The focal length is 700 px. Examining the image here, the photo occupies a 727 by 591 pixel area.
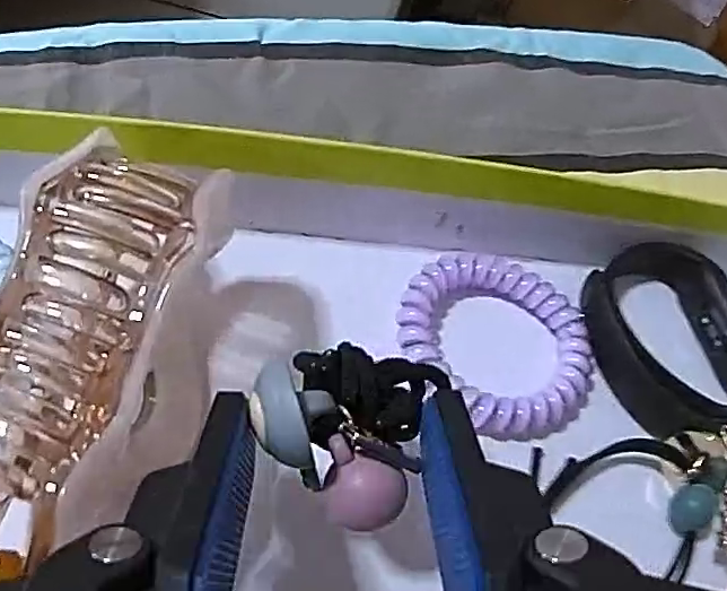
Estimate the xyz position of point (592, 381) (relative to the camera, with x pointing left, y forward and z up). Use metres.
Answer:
(-0.063, 0.183, -0.024)

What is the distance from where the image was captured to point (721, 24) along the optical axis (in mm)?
1202

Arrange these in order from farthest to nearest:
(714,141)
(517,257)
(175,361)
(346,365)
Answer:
1. (714,141)
2. (517,257)
3. (175,361)
4. (346,365)

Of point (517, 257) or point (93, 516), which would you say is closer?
point (93, 516)

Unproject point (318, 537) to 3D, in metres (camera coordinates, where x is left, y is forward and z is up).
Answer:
(0.009, 0.145, -0.053)

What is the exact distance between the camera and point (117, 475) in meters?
0.10

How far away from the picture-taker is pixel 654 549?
0.16m

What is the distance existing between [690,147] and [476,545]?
229mm

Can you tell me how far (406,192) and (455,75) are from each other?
8.5 cm

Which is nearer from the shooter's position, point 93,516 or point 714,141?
point 93,516

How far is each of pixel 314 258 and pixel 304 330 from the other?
0.02 metres

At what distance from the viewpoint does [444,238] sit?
0.624 feet

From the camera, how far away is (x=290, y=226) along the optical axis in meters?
0.18

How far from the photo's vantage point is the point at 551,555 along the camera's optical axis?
8.0 cm

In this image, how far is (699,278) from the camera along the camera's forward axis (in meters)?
0.20

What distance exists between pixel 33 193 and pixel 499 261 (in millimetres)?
122

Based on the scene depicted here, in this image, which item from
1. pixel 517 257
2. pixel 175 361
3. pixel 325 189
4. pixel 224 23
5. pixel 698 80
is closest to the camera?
pixel 175 361

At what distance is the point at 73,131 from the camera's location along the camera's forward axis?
0.15 meters

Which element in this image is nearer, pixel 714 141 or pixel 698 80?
pixel 714 141

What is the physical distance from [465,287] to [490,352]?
0.74 inches

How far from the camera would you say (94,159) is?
0.13 meters

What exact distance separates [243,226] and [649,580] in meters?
0.13

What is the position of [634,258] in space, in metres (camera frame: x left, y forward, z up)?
(-0.080, 0.193, 0.010)
